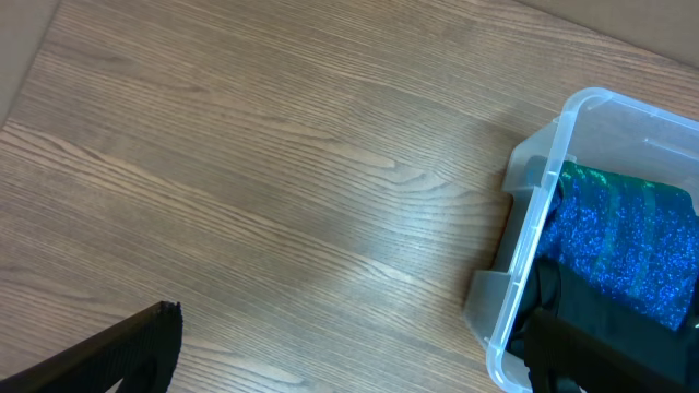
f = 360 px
- measured fingertip distance to the container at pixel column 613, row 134: 386 mm.
- jaw tips to the sparkly blue-green cloth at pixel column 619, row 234 forward along the tool axis: 252 mm.
- side shift to align with the sparkly blue-green cloth: 287 mm to the right.
